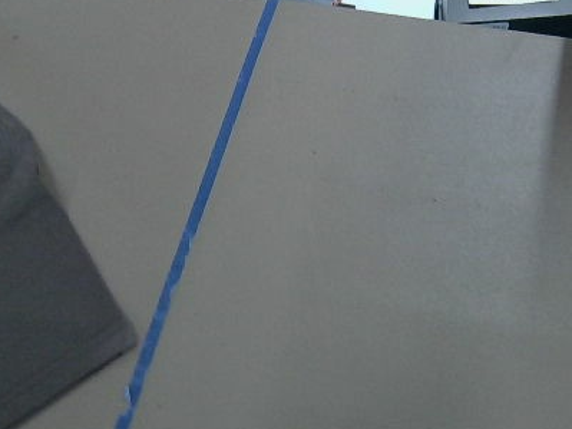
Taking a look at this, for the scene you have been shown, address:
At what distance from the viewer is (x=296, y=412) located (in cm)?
44.3

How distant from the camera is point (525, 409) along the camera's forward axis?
0.416 metres

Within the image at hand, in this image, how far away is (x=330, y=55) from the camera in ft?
1.800

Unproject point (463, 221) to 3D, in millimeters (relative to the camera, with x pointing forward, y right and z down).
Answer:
(473, 129, 5)

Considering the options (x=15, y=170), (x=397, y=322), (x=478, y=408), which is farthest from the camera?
(x=15, y=170)

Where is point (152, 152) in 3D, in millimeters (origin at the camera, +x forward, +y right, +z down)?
(542, -105, -49)

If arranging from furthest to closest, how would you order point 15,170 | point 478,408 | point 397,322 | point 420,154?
point 15,170, point 420,154, point 397,322, point 478,408

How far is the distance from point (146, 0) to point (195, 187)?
19.2 cm

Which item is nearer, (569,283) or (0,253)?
(569,283)

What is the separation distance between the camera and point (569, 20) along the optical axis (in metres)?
0.571

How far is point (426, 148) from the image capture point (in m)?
0.501

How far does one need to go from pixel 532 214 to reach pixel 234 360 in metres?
0.237

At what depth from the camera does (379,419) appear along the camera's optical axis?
431 mm

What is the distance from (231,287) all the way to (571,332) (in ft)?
0.786

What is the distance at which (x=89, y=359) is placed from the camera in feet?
1.587

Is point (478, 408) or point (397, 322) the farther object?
point (397, 322)

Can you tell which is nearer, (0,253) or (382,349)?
(382,349)

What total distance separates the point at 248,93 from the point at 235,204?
9.8 centimetres

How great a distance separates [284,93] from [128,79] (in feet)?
0.442

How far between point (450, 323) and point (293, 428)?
0.128 m

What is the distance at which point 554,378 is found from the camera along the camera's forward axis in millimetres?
420

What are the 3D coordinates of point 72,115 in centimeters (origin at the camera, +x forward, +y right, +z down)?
(57.0, -17.4, -8.1)

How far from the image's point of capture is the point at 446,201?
481 millimetres
